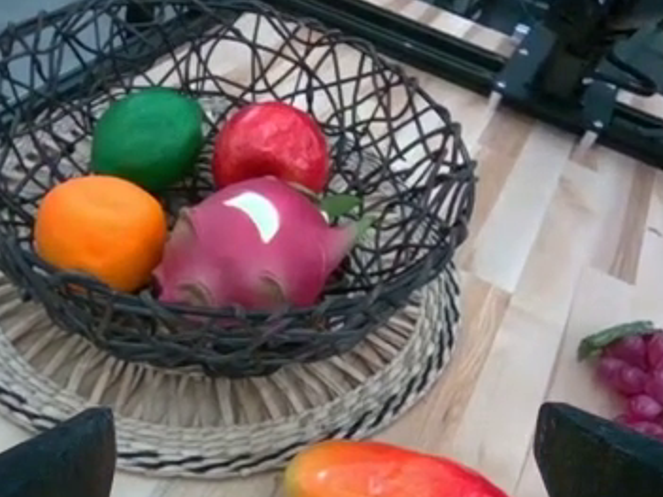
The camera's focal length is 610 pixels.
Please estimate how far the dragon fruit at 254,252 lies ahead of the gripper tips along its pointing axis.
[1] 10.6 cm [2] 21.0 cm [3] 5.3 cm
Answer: 2
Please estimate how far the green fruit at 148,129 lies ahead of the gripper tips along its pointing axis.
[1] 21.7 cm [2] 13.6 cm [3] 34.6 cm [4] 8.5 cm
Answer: 3
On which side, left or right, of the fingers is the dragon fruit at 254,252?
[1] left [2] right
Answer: 1
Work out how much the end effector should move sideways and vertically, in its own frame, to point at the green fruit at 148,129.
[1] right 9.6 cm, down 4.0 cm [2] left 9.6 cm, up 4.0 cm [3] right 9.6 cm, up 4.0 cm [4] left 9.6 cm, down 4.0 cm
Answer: 2
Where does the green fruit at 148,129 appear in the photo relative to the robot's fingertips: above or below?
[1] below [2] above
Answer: 2
